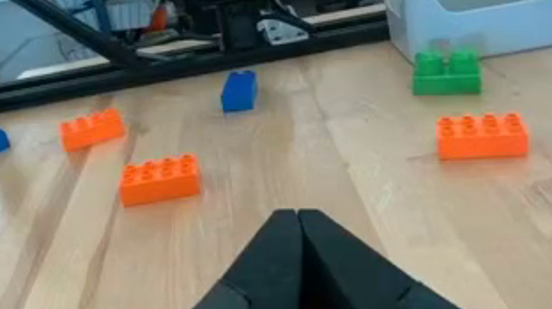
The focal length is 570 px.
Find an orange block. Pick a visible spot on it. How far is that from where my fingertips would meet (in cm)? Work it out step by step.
Where the fingertips would meet: at (295, 230), depth ≈ 10.9 cm
Orange block: at (482, 136), depth ≈ 42.5 cm
Ahead = object depth - fingertip depth = 42.5 - 10.9 = 31.6 cm
Right of the fingertips ≈ 17.0 cm
Down from the fingertips ≈ -1.6 cm
Straight-line distance = √(ahead² + right² + down²) = √(31.6² + 17.0² + (-1.6)²) = 35.9 cm
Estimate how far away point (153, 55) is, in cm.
76.2
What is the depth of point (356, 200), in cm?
41.0
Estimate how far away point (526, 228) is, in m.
0.350
